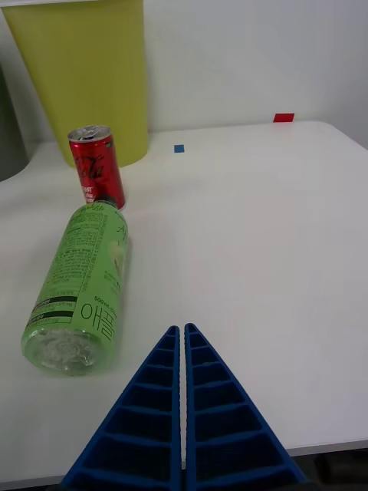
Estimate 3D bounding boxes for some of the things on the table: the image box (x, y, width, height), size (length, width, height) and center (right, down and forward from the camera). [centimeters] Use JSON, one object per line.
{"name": "green plastic bottle", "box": [21, 202, 106, 174], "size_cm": [15.3, 5.9, 6.4], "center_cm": [-8.1, 3.0, 27.0]}

